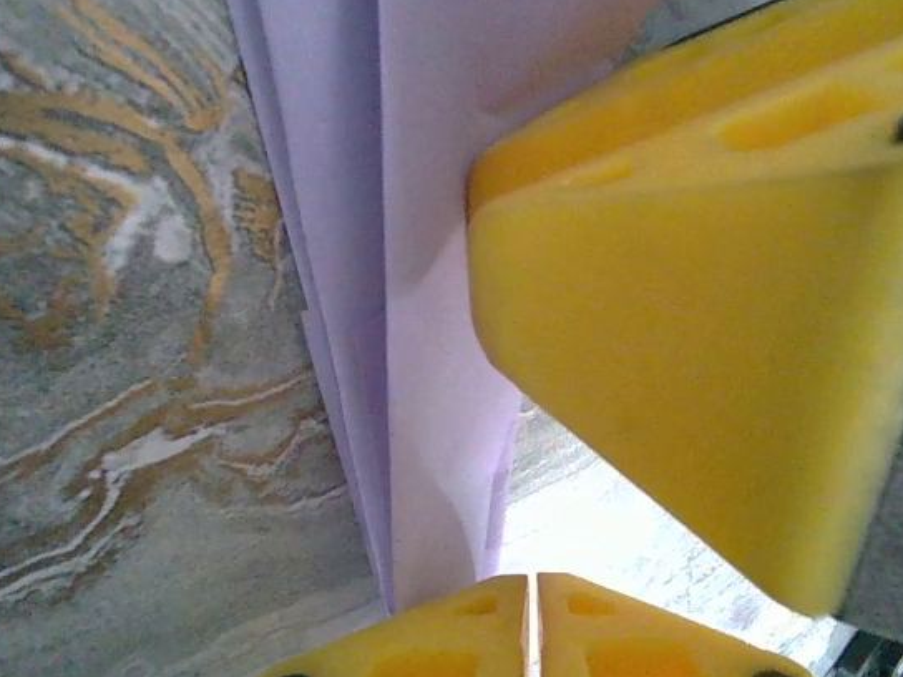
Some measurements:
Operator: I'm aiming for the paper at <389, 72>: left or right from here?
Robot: left
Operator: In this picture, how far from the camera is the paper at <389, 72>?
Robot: ~0.068 m
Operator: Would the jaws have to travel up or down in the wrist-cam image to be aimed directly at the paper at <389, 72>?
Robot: up
